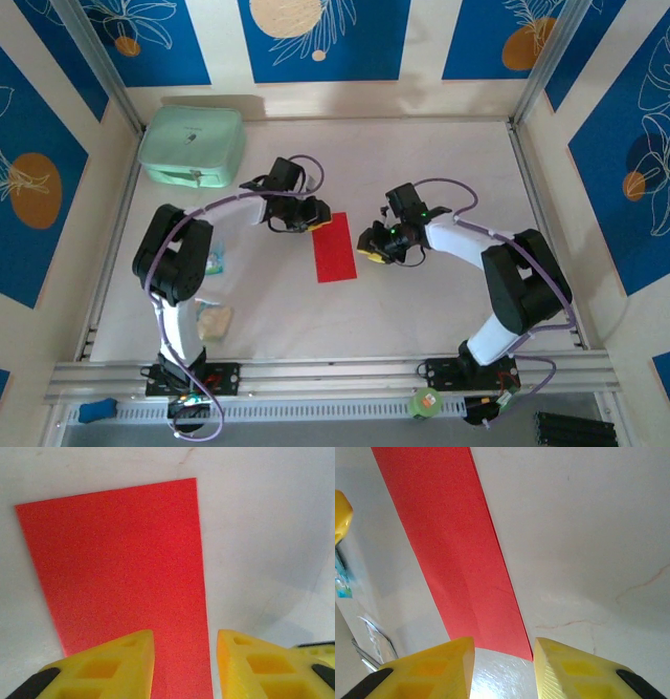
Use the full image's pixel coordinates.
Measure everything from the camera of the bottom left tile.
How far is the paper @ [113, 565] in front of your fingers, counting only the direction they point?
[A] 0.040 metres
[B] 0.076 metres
A

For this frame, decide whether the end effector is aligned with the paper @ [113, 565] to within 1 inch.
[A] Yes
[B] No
B

